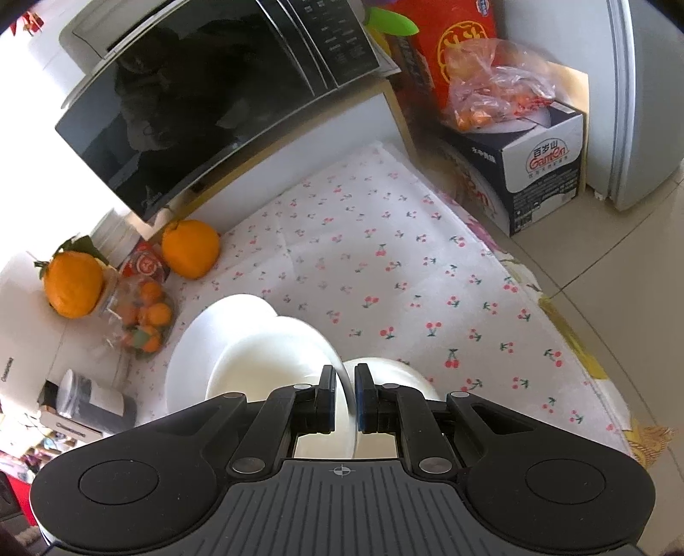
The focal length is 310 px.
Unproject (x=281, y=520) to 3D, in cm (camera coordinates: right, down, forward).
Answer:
(-1.0, 3.5, 4.0)

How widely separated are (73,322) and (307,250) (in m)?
0.389

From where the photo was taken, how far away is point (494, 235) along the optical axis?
66.2cm

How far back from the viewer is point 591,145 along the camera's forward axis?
0.485 meters

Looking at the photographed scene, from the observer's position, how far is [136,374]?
17.09 inches

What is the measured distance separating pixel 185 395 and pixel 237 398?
28.4 cm

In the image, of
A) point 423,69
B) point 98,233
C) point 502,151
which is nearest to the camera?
point 98,233

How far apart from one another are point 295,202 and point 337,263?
0.567ft

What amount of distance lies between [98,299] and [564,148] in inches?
34.14

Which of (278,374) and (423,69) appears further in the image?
(423,69)

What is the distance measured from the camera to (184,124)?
0.363 meters

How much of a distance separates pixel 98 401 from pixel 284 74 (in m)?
0.527

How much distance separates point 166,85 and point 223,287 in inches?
12.15

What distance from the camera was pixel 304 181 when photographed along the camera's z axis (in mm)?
506

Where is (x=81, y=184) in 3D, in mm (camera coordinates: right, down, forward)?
(-459, -194, 393)

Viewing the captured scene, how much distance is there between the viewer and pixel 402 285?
318 mm

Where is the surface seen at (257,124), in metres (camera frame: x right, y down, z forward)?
(-0.123, -0.246, 0.402)

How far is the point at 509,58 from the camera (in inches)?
16.19

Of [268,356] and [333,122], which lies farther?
[333,122]

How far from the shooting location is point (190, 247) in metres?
0.439

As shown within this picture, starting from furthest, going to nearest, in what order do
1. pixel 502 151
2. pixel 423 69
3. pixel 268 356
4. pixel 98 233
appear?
1. pixel 423 69
2. pixel 502 151
3. pixel 98 233
4. pixel 268 356

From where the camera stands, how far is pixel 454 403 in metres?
0.083

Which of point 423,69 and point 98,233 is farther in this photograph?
point 423,69
